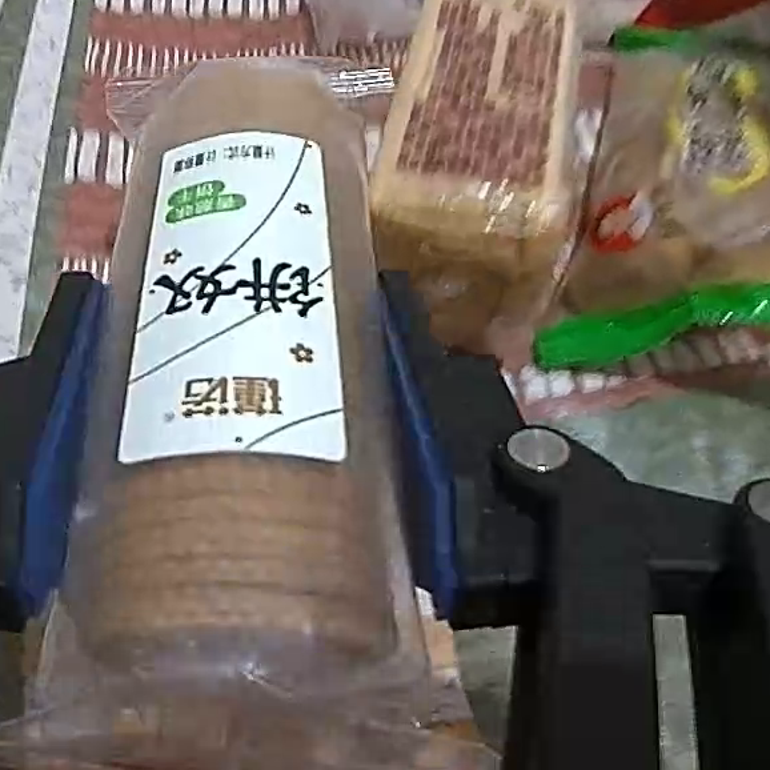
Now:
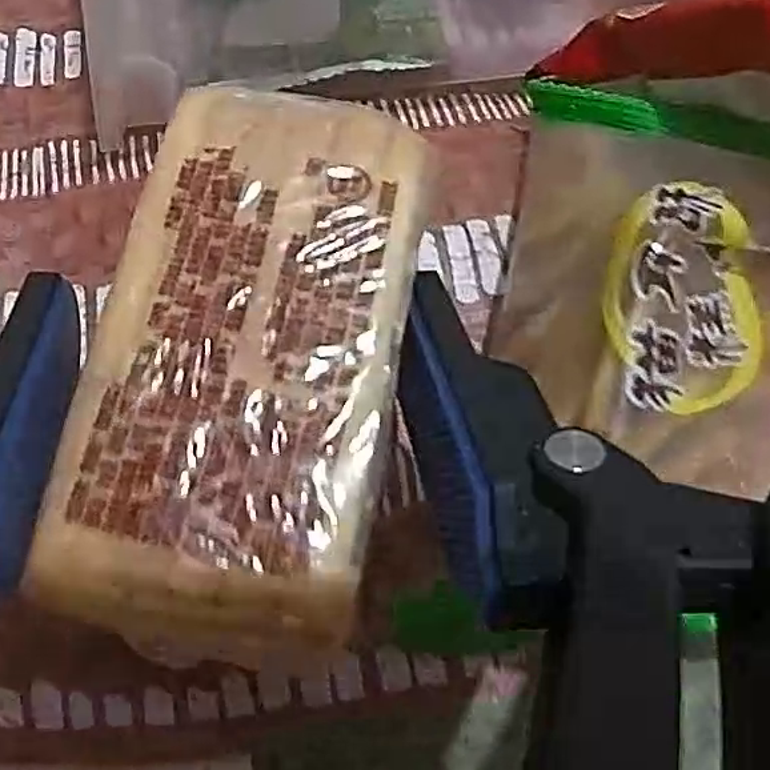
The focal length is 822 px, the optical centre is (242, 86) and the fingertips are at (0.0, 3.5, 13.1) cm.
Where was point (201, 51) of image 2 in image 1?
out of view
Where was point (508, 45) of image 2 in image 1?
[599, 19]
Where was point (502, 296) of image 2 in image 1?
[598, 150]
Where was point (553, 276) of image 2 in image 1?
[634, 128]
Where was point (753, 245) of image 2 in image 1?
[764, 104]
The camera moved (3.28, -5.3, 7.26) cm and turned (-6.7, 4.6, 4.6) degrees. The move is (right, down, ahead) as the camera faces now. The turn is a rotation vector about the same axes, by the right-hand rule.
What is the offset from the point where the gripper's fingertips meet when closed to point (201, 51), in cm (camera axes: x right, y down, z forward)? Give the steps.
In image 1: out of view, so can't triangulate
Depth ~ 16.3 cm
Right of the camera = (x - centre x) * depth / focal length = (201 - 242) * 16.3 / 822 = -0.8 cm
Down from the camera = (y - centre y) * depth / focal length = (51 - 86) * 16.3 / 822 = -0.7 cm
Offset = (right, down, depth) - fingertips = (-0.8, -0.7, 16.3) - (0.0, 3.5, 13.1) = (-0.8, -4.2, 3.2) cm
Is that point where the fingertips would close? no
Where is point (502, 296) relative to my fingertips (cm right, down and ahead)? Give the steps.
In image 1: (598, 150)
Lens distortion: large, but it has little effect on this depth
With the camera's turn undone = (598, 150) rotated by (6.7, -4.6, -4.6) degrees = (522, 28)
Parallax in y = 28 - 296 = -268 px
Pixels from centre = 28 - 86 = -58 px
Depth = (focal length * move down - pixels from centre * move ahead) / parallax = (822 * (-5.3) - (-58) * 7.26) / (-268) = (-4356.6 - (-421.08)) / (-268) = -3935.52 / (-268) = 14.7 cm
Right of the camera ~ 4.9 cm
Down from the camera ~ 4.0 cm
Offset = (right, down, depth) - fingertips = (4.9, 4.0, 14.7) - (0.0, 3.5, 13.1) = (4.9, 0.5, 1.6) cm
Is that point where the fingertips would close? maybe
